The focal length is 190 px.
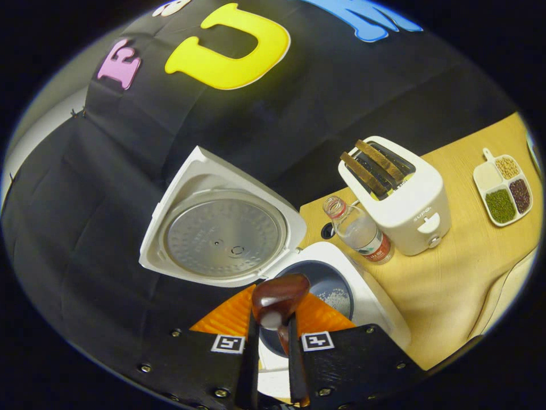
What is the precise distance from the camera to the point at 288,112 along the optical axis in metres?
0.407

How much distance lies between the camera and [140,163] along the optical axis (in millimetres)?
523

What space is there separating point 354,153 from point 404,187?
0.133 m

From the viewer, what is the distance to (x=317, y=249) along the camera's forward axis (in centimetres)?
29.4

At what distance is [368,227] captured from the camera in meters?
0.246

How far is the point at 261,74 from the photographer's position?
1.082 ft

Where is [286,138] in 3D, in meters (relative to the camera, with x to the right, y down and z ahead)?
(0.038, -0.205, 0.467)

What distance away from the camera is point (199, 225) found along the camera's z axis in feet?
0.757

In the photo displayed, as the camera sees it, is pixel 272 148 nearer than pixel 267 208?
No

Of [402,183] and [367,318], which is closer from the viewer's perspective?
[367,318]

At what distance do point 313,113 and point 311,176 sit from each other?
22.6 centimetres

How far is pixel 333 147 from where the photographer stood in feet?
1.532

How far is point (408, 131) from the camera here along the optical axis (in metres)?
0.359

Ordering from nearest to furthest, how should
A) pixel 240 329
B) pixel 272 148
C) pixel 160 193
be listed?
pixel 240 329
pixel 272 148
pixel 160 193

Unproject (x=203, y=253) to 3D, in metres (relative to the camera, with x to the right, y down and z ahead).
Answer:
(-0.108, 0.085, 0.259)

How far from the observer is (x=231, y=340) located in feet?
0.197

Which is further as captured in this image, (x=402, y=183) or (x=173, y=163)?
(x=173, y=163)

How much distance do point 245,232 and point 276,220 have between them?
0.158ft

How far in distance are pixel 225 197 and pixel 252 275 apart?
0.191 m

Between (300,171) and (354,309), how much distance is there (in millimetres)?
452

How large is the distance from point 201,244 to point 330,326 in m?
0.220

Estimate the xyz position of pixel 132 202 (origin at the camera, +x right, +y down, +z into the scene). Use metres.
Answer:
(-0.513, -0.013, 0.520)

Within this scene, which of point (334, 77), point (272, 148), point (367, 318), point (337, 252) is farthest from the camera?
point (272, 148)
